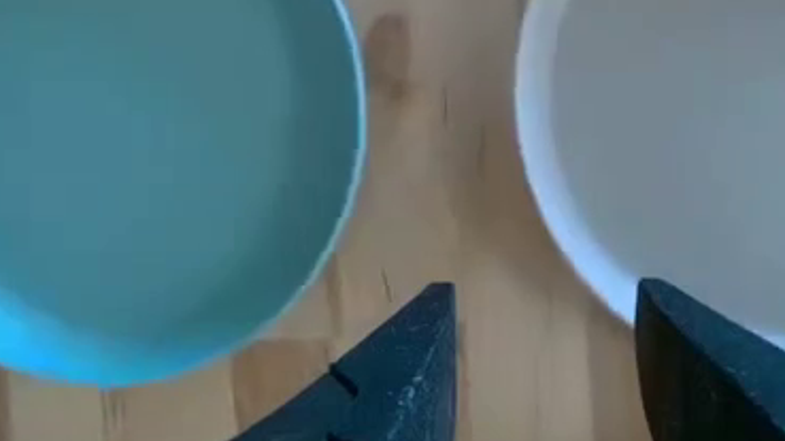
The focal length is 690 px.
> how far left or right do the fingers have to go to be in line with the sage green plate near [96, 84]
Left by 15.3 cm.
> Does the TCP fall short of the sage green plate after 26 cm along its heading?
No.
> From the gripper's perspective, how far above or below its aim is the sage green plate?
Up by 0.5 cm.
